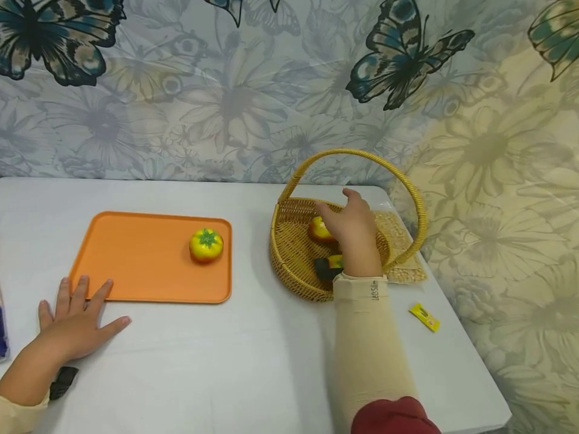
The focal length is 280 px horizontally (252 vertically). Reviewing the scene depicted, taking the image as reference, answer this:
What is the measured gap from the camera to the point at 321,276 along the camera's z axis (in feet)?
1.691

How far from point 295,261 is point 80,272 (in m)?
0.431

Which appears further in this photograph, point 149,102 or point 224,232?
point 224,232

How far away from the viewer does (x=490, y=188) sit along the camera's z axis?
0.607 metres

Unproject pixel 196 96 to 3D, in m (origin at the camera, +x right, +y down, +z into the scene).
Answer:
(-0.174, -0.253, 0.512)

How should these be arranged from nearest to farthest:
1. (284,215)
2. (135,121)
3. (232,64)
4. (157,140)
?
(232,64) → (135,121) → (157,140) → (284,215)

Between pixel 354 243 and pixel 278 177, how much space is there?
0.375 m

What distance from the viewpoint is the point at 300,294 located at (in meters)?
0.550

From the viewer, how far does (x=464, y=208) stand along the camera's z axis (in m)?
0.665

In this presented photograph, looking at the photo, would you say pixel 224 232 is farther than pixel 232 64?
Yes

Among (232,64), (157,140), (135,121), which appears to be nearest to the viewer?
(232,64)

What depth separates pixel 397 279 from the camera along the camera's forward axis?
0.644m

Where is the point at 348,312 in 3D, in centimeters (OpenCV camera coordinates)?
(8.2, 15.3, 42.6)

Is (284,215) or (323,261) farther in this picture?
(284,215)

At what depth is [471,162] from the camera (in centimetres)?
66.8

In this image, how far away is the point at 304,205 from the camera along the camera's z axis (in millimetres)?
676

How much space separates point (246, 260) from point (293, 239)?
126 mm

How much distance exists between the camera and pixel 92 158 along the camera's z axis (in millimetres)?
572

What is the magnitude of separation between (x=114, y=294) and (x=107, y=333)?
8.1cm

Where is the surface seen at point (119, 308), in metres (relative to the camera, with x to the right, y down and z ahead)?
(-0.304, 0.185, 0.467)

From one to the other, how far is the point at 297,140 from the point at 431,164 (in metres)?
0.327

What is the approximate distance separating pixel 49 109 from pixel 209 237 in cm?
40.1

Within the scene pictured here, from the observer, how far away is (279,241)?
65.0 centimetres
